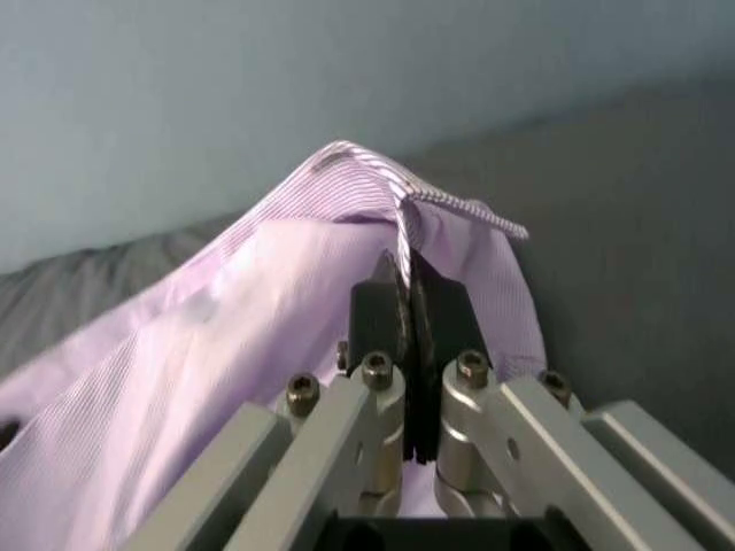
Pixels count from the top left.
1. which of point column 410, row 304 and point column 323, row 444 does the camera see from farther away
Of point column 410, row 304 and point column 323, row 444, the more remote from the camera is point column 410, row 304.
2. Camera-to-point column 339, row 458 range? Round it.
Judging by eye, point column 339, row 458 is 0.07 m from the camera.
3. Check if point column 426, row 320 is closer to camera than point column 548, row 420.
no
4. i need the depth for point column 481, row 435
Round it.
Along the camera's viewing axis, point column 481, row 435 is 0.09 m out.
